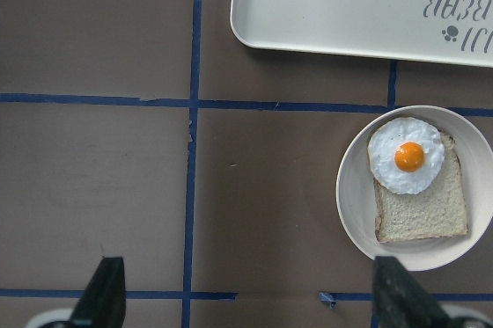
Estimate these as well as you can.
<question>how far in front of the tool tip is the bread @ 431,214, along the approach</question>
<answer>32.5 cm.</answer>
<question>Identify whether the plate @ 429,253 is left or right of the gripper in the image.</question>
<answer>Right.</answer>
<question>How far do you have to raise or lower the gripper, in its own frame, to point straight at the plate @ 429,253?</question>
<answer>Down 14.2 cm.</answer>
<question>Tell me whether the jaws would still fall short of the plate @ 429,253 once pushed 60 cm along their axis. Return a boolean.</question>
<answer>False</answer>
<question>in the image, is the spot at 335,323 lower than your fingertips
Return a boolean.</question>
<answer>True.</answer>
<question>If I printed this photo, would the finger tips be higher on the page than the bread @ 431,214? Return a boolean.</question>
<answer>False.</answer>
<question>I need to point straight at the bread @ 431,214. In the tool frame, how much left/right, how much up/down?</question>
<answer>Right 25.2 cm; down 9.1 cm.</answer>
